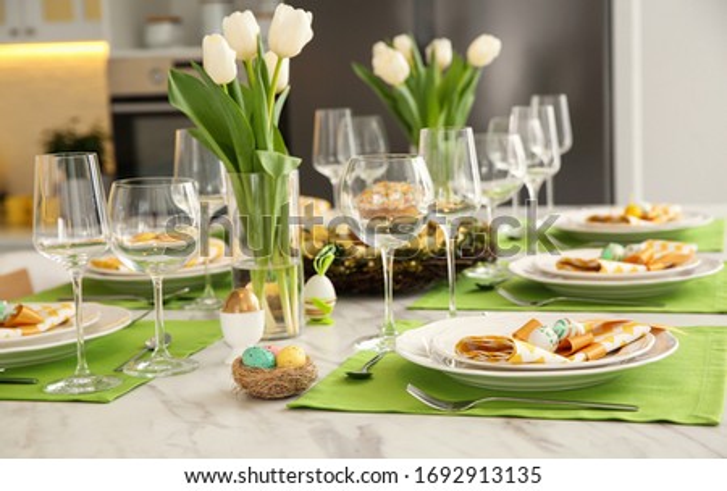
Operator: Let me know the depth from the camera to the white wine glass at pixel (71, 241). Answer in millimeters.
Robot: 1668 millimeters
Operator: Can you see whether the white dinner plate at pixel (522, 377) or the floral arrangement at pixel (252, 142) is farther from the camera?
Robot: The floral arrangement
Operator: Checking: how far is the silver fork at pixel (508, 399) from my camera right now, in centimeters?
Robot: 153.7 centimeters
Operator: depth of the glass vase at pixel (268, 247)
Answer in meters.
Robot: 1.864 meters
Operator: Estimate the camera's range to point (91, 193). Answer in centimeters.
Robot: 166.8 centimeters
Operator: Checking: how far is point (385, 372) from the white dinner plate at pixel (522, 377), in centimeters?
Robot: 17.4 centimeters
